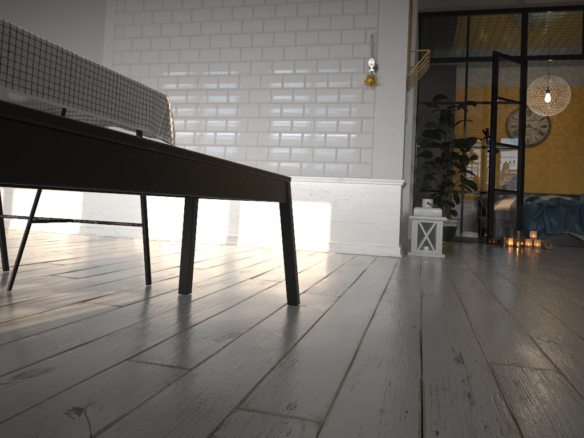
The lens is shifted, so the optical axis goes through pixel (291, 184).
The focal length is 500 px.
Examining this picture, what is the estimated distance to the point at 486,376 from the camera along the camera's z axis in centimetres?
112

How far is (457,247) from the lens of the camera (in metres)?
5.35

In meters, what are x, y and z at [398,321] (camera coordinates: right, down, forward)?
(0.34, 0.44, 1.63)

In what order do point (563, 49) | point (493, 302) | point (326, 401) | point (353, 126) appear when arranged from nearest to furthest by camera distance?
point (326, 401), point (493, 302), point (353, 126), point (563, 49)

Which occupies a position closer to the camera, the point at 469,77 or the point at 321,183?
the point at 321,183

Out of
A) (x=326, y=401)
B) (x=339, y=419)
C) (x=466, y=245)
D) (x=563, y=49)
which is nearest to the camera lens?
(x=339, y=419)

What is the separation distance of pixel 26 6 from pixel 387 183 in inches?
152

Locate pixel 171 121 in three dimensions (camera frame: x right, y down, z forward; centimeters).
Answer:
(-49, -25, 204)

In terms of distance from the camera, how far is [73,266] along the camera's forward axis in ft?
8.26

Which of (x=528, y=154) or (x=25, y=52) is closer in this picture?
(x=25, y=52)

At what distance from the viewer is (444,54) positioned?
660 cm

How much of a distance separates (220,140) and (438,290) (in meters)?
2.49

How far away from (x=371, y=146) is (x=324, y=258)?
996 mm

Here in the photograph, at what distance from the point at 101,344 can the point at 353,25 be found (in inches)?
135

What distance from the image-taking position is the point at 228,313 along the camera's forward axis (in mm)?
1618

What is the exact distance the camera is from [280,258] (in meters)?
3.35

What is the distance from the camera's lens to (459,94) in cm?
653

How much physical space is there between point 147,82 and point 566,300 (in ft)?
12.0

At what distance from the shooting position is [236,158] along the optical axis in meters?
4.24

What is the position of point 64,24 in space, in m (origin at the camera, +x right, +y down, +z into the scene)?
(-2.15, -1.51, 4.77)

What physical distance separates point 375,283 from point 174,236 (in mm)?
2381

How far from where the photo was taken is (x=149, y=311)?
1596mm
